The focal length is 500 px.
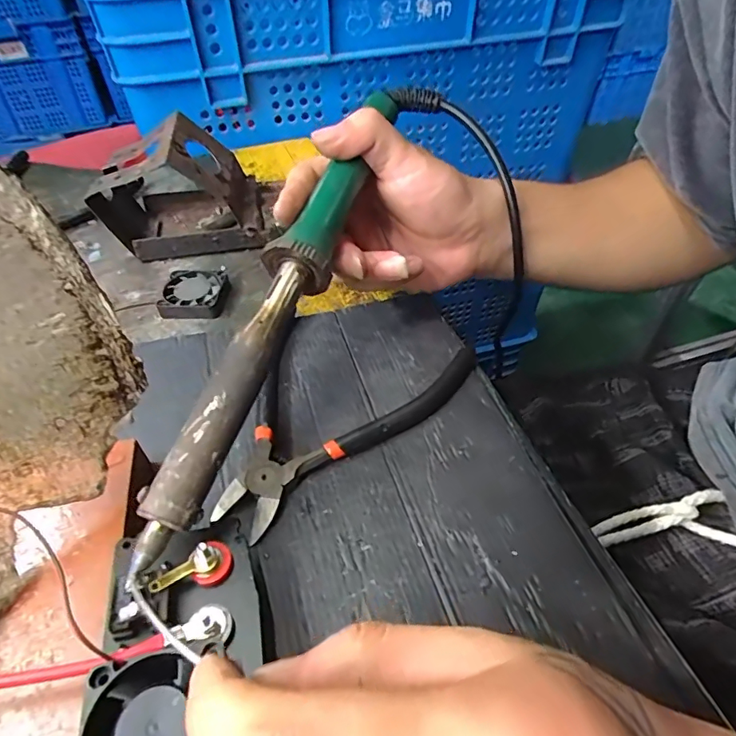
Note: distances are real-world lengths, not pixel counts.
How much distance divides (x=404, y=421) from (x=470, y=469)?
0.135ft

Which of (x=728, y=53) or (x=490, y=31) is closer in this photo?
(x=728, y=53)

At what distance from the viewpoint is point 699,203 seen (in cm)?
32.9

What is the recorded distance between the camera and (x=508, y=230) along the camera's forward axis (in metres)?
0.294

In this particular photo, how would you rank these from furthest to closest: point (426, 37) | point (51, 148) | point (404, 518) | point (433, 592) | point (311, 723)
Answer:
point (51, 148) → point (426, 37) → point (404, 518) → point (433, 592) → point (311, 723)

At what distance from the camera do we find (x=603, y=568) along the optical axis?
0.214 metres

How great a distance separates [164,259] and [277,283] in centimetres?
19.7

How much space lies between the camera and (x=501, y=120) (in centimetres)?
60.5

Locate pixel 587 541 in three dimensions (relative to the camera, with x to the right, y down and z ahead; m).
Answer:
(0.098, 0.078, 0.224)

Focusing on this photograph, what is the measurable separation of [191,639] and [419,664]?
0.084 m

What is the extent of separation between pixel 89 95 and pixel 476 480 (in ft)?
6.096

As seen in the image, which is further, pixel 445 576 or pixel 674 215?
pixel 674 215

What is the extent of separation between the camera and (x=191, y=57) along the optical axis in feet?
1.511

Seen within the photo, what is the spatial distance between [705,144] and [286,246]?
0.269 meters

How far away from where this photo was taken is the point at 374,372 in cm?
29.0

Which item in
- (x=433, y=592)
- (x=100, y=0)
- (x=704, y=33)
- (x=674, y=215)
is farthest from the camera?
(x=100, y=0)

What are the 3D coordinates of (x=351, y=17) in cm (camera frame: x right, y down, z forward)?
(-1.6, -33.5, 47.5)

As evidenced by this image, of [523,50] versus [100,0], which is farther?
[523,50]

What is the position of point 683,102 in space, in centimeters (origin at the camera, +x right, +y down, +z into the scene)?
(18.9, -15.9, 29.8)

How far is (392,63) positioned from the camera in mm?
522

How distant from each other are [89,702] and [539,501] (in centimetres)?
18.8

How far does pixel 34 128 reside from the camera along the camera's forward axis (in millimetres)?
1557

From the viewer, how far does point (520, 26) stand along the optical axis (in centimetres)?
53.1
